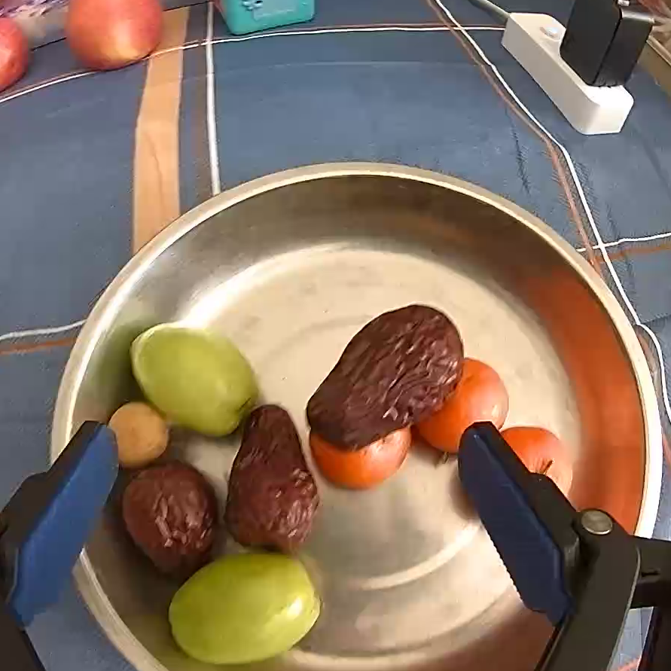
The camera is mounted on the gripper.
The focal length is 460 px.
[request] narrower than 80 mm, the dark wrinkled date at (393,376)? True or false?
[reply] true
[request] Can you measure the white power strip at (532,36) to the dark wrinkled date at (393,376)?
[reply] 290 mm
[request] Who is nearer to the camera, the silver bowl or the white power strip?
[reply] the silver bowl
